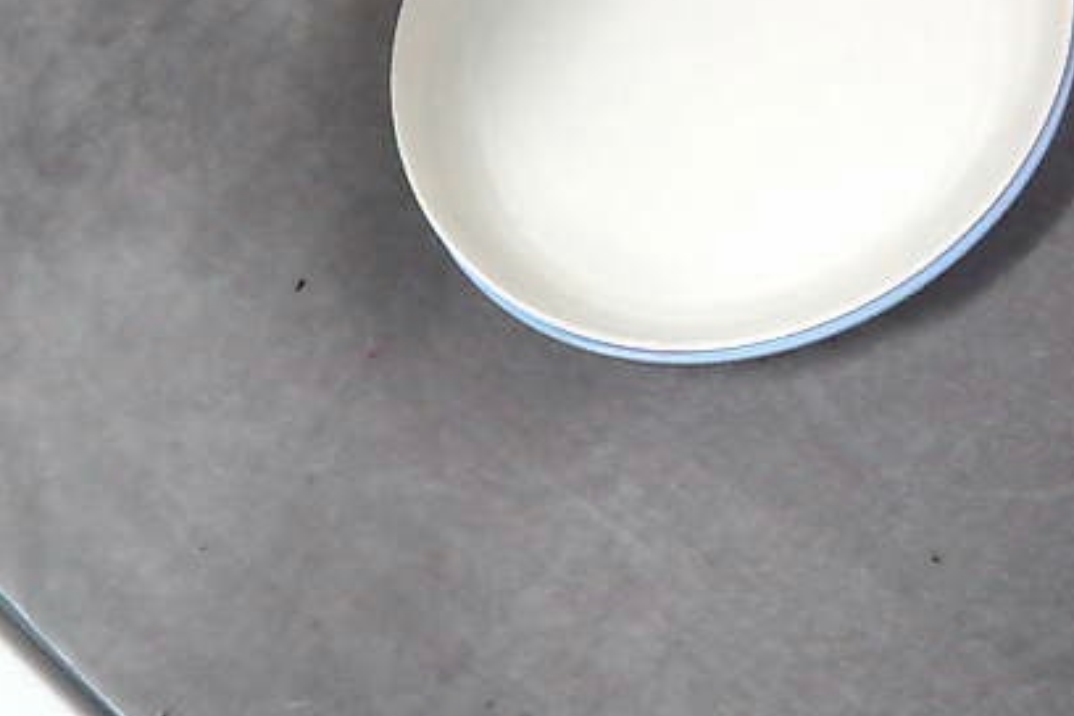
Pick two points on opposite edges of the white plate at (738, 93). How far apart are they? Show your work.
Physical size ≈ 19.8 cm
Opposite edges: (393, 109), (1064, 109)
Size in the image = 1064 − 393 = 671 px
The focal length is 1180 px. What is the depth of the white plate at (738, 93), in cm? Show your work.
Depth = focal length × physical size ÷ size in the image = 1180 × 19.8 ÷ 671 = 34.8 cm
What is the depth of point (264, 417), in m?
0.41
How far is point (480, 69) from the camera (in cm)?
40.3
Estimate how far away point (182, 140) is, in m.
0.46
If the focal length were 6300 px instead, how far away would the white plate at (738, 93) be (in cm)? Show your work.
Depth = focal length × physical size ÷ size in the image = 6300 × 19.8 ÷ 671 = 185.9 cm
